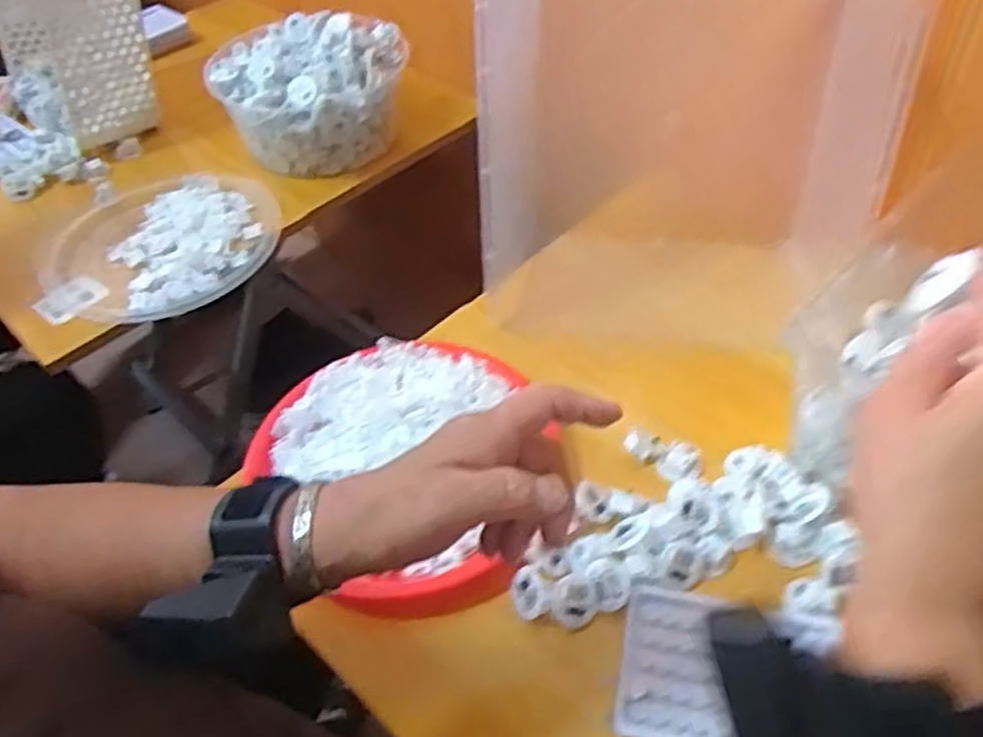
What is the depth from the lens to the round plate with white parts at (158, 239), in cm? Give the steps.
Edges: (34, 307), (281, 228)
True span parallel to the image plane ≈ 27.0 cm
Span in pixels = √((281 − 34)² + (307 − 228)²) = 259 px
Focal length ≈ 780 px
Depth = focal length × true span / span in pixels = 780 × 27.0 / 259 = 81.3 cm
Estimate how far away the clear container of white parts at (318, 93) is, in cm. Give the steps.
Edges: (202, 75), (401, 75)
True span parallel to the image plane ≈ 22.8 cm
Span in pixels = 401 − 202 = 199 px
Depth = focal length × true span / span in pixels = 780 × 22.8 / 199 = 89.4 cm
